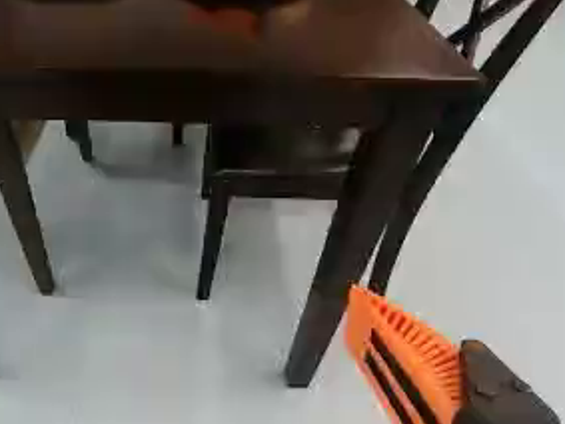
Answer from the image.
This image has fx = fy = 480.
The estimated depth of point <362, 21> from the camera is 65.0cm.
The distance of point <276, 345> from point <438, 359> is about 97.6cm.
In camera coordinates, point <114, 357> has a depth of 98.0cm.
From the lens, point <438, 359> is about 15.0cm away.
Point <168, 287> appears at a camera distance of 113.3cm.
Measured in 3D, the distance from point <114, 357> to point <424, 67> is 80.4cm.
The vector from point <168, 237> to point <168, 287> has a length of 16.4cm.
